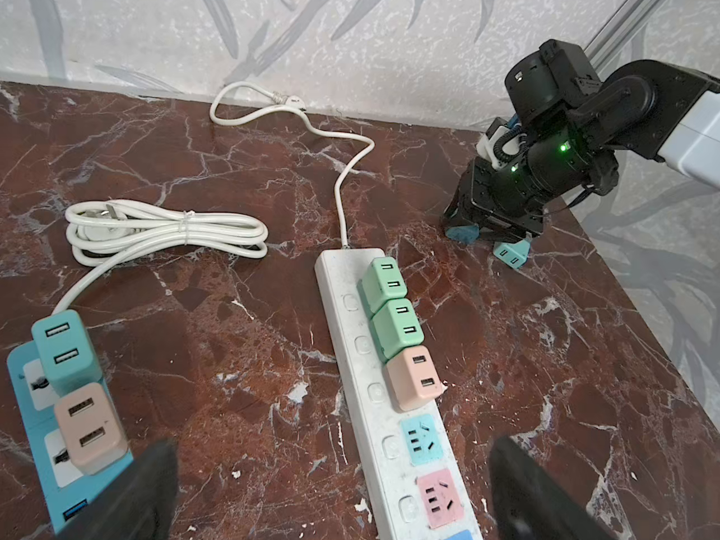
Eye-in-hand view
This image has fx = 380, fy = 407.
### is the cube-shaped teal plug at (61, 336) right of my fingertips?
No

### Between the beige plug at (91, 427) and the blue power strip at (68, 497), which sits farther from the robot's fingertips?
The blue power strip

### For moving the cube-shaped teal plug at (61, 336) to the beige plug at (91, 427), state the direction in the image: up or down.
Down

